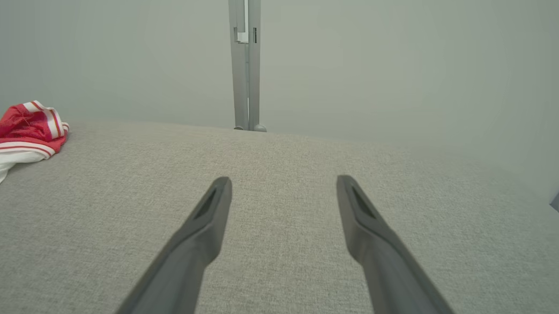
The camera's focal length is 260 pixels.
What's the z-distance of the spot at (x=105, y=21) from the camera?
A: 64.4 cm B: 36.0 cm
A: 64.4 cm
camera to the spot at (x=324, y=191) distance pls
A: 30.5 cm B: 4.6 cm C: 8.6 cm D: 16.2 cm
A: 30.5 cm
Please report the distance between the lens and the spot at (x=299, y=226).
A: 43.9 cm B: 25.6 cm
B: 25.6 cm
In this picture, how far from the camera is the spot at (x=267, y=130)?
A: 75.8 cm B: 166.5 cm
A: 75.8 cm
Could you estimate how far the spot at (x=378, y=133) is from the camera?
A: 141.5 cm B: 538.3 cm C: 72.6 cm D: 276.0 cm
C: 72.6 cm
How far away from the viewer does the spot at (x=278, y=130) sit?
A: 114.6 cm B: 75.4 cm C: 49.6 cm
B: 75.4 cm
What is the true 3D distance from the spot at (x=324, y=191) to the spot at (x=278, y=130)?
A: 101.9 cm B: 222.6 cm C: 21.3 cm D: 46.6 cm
D: 46.6 cm
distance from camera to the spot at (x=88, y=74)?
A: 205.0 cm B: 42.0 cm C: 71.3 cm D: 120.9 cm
C: 71.3 cm
